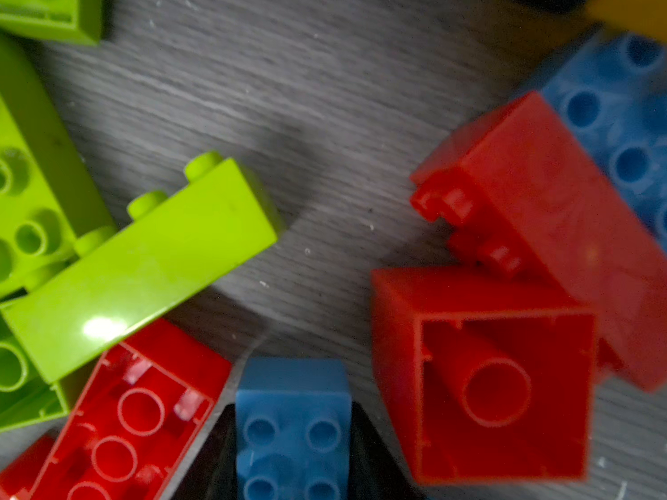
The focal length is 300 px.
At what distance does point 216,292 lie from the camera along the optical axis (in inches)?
3.68

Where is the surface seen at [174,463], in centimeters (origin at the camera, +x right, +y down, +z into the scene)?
(-4.4, 5.5, 7.9)

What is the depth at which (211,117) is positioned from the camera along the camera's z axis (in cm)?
8.6

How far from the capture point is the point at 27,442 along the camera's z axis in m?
0.096

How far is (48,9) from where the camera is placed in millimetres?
70

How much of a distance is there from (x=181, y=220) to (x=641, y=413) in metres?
0.149

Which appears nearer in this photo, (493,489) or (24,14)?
(24,14)

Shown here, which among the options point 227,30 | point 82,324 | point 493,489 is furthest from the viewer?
point 493,489

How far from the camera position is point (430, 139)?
93mm

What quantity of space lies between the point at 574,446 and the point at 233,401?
0.087 metres

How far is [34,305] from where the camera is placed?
6.0cm

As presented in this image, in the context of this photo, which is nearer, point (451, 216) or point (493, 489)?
point (451, 216)

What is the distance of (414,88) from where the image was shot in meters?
0.090

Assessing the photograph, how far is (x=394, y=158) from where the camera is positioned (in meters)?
0.093

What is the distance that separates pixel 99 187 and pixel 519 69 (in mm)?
129

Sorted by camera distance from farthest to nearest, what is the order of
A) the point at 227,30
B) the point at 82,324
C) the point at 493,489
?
the point at 493,489 > the point at 227,30 > the point at 82,324

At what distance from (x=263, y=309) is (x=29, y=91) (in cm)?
8.9

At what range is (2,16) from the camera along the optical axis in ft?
0.213

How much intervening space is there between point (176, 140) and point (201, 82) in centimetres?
1.8

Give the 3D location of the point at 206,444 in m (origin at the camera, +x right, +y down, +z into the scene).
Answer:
(-0.032, 0.045, 0.072)

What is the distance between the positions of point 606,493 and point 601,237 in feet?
0.320

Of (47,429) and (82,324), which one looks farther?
(47,429)

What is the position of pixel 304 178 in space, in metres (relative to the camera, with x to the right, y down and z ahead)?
(-0.010, -0.020, 0.091)
